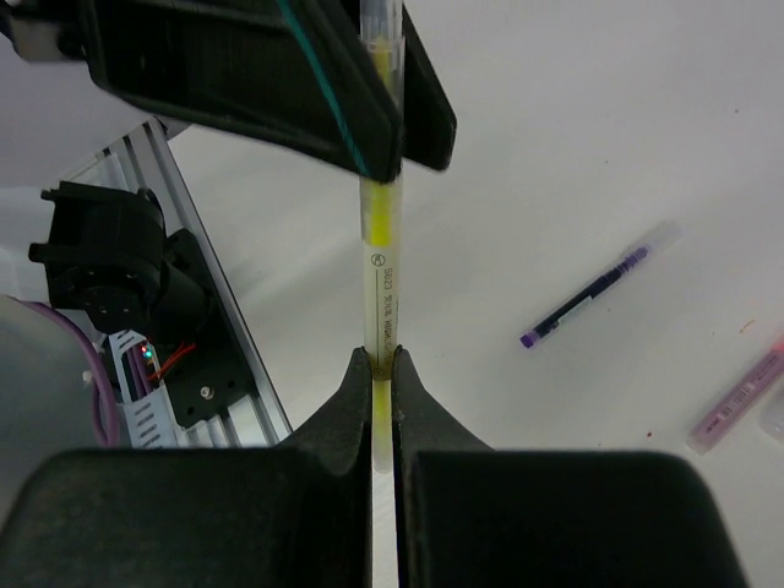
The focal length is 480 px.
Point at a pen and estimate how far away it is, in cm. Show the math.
Position in the image: (665, 233)
Endpoints: (523, 344), (677, 225)
Size in the image = √((677 − 523)² + (344 − 225)²) = 195 px
Real size ≈ 14.6 cm
Depth = focal length × real size / size in the image = 480 × 14.6 / 195 = 35.9 cm
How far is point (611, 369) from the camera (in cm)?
32.1
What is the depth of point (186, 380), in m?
0.403
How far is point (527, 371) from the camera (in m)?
0.336
